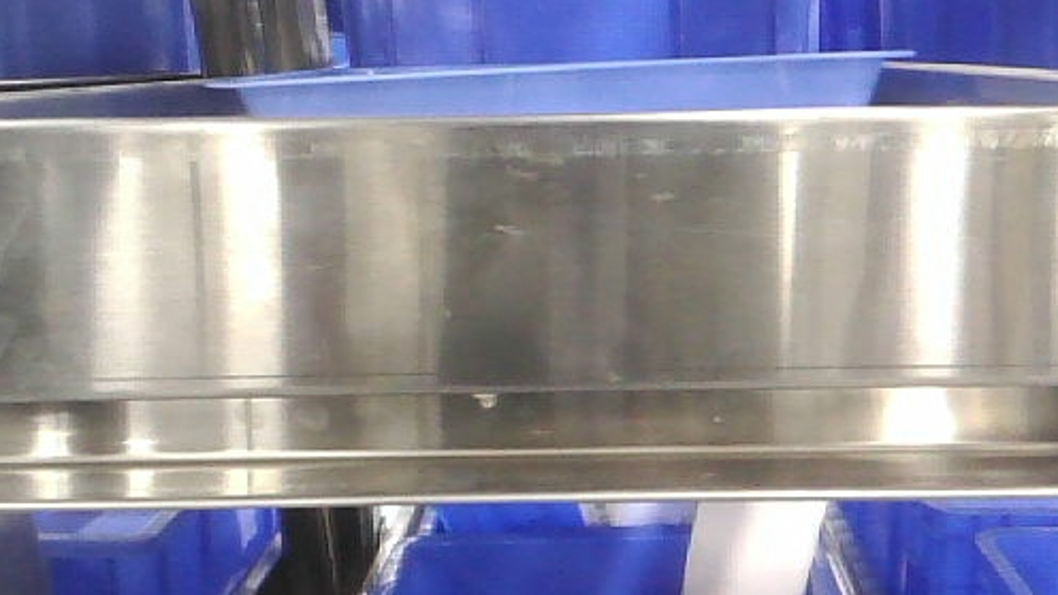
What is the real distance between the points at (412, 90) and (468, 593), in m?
0.513
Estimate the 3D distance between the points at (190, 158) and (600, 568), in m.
0.671
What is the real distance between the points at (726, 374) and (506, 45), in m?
0.534
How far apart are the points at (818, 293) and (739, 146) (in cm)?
4.1
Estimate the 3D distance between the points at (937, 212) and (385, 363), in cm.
14.1
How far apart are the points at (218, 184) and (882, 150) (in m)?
0.159
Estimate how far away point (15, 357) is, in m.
0.263
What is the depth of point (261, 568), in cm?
117.2
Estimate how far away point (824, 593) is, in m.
0.786
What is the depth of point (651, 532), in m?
0.914
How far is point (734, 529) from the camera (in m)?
0.850
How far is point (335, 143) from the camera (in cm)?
25.0
